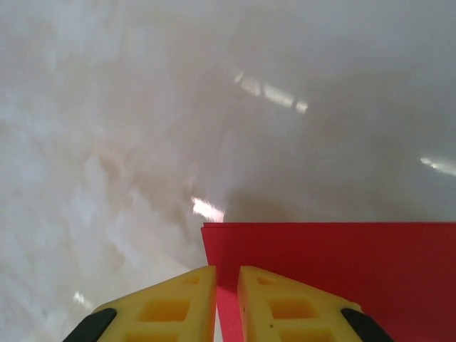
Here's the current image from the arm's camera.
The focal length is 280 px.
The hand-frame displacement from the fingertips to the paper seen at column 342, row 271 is 3 cm right, 1 cm up and 1 cm back.
